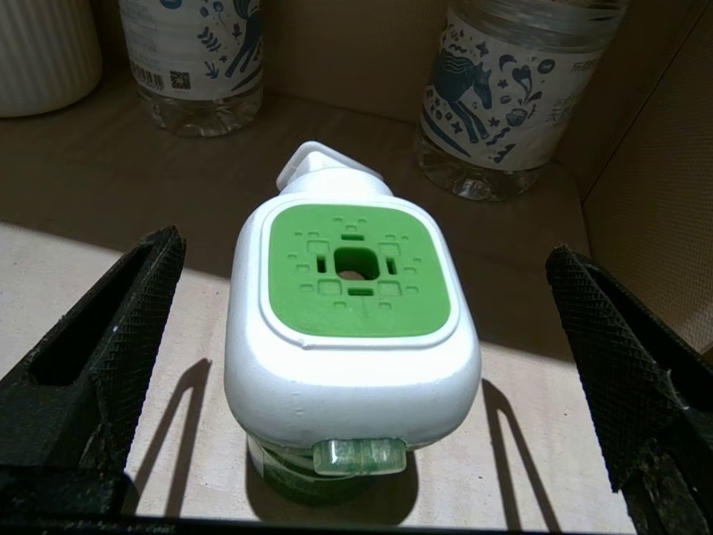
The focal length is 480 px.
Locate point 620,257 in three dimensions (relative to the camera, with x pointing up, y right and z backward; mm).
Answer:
(4, 109, -207)

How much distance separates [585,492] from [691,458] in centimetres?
9.2

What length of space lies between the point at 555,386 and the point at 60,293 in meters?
0.18

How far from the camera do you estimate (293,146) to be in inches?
10.14

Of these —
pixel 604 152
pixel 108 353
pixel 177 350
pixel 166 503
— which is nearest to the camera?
pixel 108 353

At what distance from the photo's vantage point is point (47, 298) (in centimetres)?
17.3

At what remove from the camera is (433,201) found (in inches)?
9.47

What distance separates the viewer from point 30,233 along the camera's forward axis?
19.2 cm

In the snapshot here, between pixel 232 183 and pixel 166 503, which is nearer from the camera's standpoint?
pixel 166 503

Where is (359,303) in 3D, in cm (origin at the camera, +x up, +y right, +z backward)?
(-0.6, 0.0, -8.5)

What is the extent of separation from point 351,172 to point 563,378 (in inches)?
4.59

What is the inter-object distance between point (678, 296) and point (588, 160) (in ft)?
0.40

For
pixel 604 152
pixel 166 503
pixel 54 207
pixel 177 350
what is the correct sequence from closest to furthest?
pixel 166 503 < pixel 177 350 < pixel 54 207 < pixel 604 152

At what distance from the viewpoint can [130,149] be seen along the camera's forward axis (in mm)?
238

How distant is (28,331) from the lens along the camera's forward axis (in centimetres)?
16.3

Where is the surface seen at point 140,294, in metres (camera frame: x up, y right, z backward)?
(-0.005, -0.040, -0.088)

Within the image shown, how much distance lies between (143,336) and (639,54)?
0.24m

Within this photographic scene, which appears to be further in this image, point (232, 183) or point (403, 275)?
point (232, 183)

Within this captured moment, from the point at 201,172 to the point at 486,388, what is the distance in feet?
0.53

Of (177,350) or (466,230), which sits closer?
(177,350)

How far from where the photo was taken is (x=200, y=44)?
217mm

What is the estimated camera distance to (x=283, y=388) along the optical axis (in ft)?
0.25

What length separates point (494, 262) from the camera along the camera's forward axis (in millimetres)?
216
